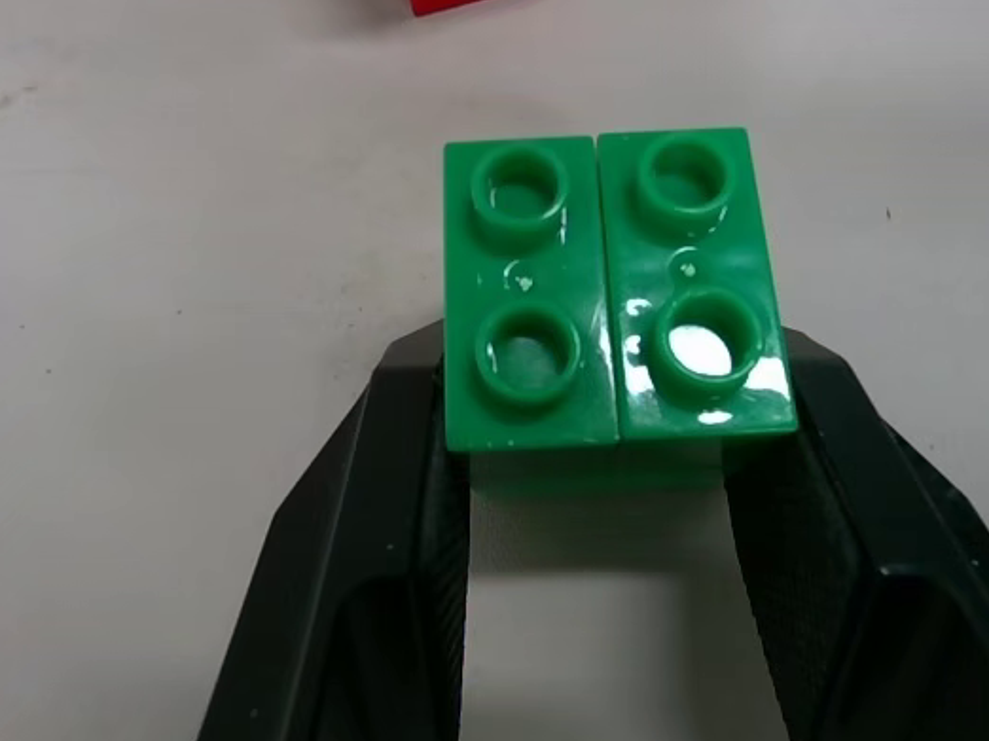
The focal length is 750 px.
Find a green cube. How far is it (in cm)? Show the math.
Pixel: (529, 383)
Endpoints: (517, 141), (533, 448)
Size in pixels = √((533 − 517)² + (448 − 141)²) = 307 px
Real size ≈ 3.2 cm
Depth = focal length × real size ÷ size in pixels = 750 × 3.2 ÷ 307 = 7.8 cm
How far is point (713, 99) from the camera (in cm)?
11.8
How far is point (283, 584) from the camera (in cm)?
6.1
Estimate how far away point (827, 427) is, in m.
0.071
